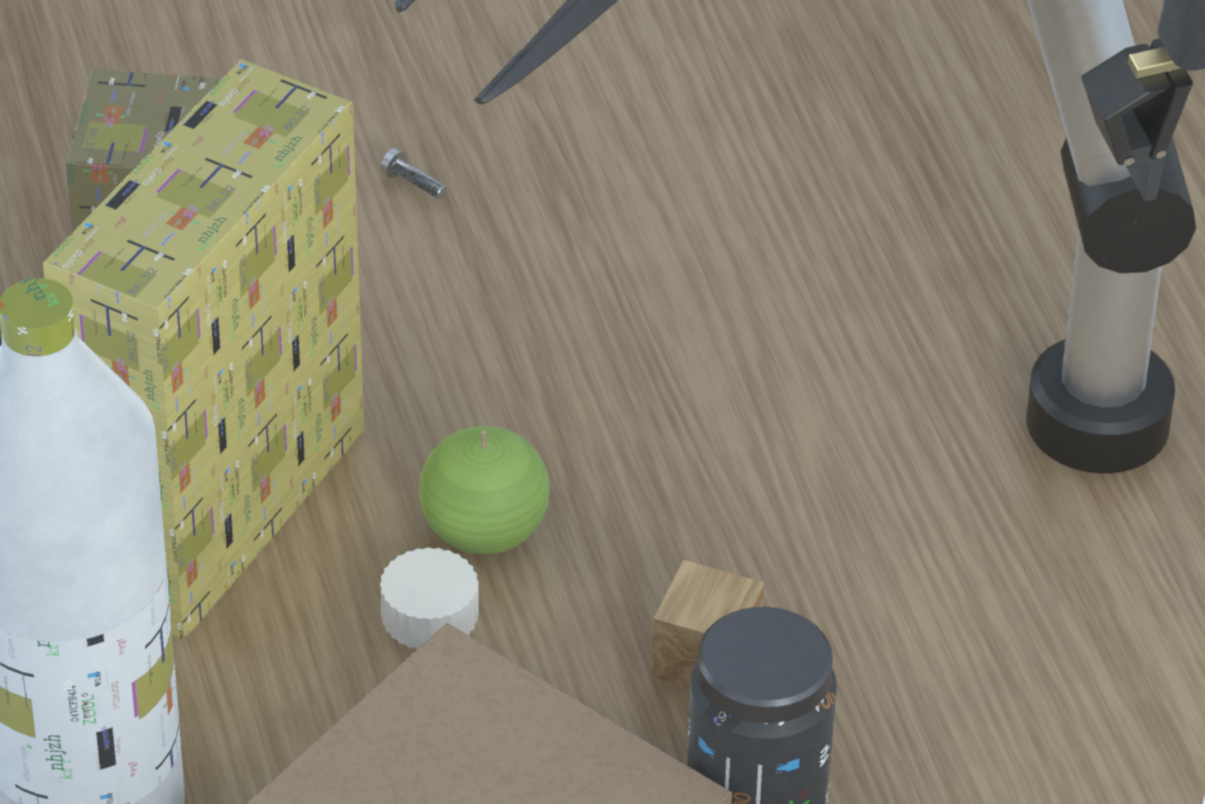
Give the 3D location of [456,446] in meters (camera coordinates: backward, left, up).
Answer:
(-2.118, 0.070, -0.021)

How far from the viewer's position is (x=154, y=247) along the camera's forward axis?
1.979 metres

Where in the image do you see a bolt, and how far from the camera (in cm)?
(410, 173), 232.5 cm

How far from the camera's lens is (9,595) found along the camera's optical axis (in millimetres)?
1877

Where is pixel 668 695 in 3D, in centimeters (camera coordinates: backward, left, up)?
(-208.2, -3.1, -13.7)

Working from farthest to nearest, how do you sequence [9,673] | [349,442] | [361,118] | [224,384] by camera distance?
[361,118], [349,442], [224,384], [9,673]

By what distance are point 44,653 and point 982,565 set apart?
0.488m

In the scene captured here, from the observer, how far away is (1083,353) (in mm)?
2155

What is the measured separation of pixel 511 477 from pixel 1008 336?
0.298m

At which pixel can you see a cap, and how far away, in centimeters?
[427, 595], 209.5 centimeters

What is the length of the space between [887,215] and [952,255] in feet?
0.146

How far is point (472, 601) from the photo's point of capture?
2095mm

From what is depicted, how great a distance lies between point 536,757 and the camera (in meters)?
1.992

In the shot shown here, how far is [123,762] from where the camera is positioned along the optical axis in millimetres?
1956

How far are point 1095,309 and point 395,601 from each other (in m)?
0.362

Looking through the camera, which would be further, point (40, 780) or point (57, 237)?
point (57, 237)

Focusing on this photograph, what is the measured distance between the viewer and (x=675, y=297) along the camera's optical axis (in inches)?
89.59

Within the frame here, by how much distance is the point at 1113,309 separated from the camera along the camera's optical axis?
212.6cm

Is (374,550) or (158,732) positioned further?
(374,550)
